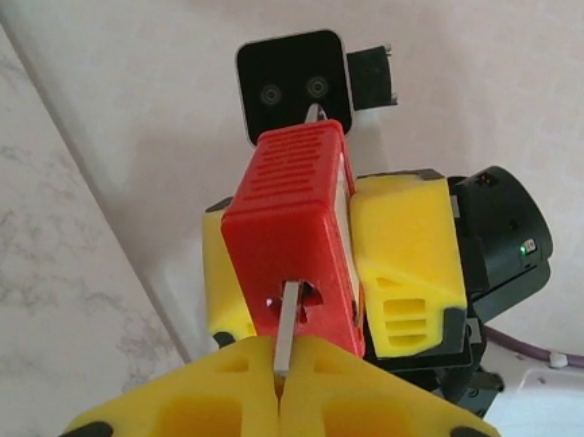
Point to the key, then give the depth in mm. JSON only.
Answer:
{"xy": [286, 339], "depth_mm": 83}

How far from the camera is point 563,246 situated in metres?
0.71

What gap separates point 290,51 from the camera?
196mm

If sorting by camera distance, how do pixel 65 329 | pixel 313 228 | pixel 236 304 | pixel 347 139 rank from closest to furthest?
pixel 313 228 < pixel 236 304 < pixel 347 139 < pixel 65 329

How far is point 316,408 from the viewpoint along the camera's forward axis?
6.9 centimetres

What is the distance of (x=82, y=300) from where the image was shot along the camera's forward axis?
0.50 metres

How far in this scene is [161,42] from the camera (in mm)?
694

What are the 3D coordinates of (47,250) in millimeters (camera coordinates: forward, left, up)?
(479, 225, -29)

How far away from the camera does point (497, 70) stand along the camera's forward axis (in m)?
0.69

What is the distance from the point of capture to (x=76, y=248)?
0.53 m

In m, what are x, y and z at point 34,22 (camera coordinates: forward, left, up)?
(0.695, 0.350, 0.267)

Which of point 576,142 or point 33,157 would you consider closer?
point 33,157

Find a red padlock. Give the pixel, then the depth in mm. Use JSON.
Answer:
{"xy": [290, 220], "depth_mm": 92}

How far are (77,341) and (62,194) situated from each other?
0.19m

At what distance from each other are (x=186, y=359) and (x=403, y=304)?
61.0cm

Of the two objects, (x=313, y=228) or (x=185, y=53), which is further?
(x=185, y=53)

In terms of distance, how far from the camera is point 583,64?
69.1 cm

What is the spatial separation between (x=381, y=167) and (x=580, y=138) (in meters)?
0.60

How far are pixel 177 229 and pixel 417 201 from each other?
604mm
